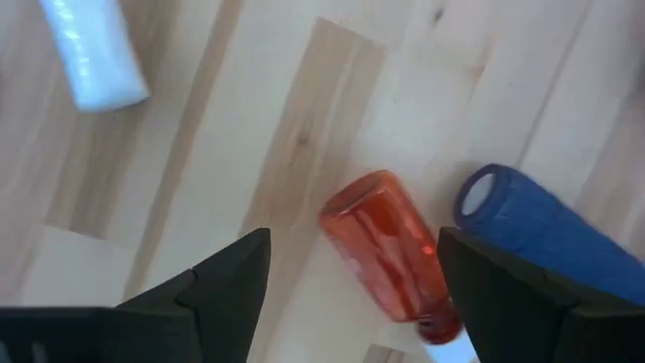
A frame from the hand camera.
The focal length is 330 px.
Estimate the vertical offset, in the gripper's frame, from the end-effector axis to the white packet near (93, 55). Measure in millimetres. Shift 58 mm up.
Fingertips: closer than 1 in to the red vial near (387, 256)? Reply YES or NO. NO
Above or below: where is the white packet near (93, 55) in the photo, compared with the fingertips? In the photo, the white packet near (93, 55) is above the fingertips.
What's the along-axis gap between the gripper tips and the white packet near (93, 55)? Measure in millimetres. 41 mm or so.
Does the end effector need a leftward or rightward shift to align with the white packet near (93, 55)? Left, judging by the image.
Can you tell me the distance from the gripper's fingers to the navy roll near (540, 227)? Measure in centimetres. 9.6 cm away.
